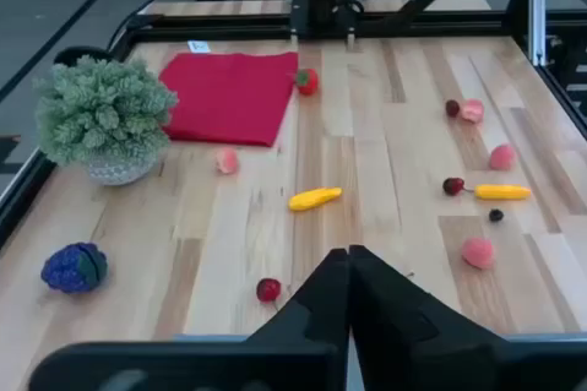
Q: Are the gripper's fingertips right or left of the pink toy fruit at (478, 246) from this viewpoint?
A: left
Q: which direction does the small dark berry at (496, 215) have to move sideways to be centered in the pic?
A: left
